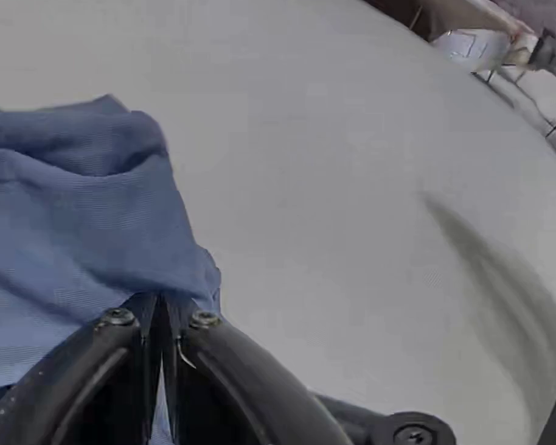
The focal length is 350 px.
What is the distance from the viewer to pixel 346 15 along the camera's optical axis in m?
0.492

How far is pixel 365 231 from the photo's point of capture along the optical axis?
0.641 ft

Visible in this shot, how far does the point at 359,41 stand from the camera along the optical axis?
415 millimetres

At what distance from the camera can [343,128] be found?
25.6 centimetres

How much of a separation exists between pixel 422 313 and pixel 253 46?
267mm

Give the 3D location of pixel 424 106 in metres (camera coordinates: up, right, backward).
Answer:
(0.112, 0.163, -0.344)

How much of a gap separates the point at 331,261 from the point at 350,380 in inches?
2.31

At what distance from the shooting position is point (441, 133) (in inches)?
12.52

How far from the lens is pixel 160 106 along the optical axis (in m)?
0.202

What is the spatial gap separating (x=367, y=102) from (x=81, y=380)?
0.302 metres

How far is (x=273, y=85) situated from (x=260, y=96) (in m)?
0.027

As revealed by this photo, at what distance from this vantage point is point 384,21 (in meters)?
0.555

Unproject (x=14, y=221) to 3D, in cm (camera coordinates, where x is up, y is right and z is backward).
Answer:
(-0.5, -10.9, -11.7)

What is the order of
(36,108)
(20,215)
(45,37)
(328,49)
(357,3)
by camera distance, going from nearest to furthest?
1. (20,215)
2. (36,108)
3. (45,37)
4. (328,49)
5. (357,3)

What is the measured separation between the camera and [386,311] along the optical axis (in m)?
0.169

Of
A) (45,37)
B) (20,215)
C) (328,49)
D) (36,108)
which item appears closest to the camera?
(20,215)

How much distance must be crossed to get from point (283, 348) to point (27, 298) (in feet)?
0.342

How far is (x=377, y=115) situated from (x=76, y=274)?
10.39 inches

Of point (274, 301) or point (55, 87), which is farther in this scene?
point (55, 87)

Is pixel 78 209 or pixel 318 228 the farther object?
pixel 318 228

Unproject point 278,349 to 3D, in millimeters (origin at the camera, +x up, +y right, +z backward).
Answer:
(-52, 3, -139)

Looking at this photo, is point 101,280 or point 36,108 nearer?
point 101,280

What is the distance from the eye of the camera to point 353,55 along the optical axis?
0.372 m
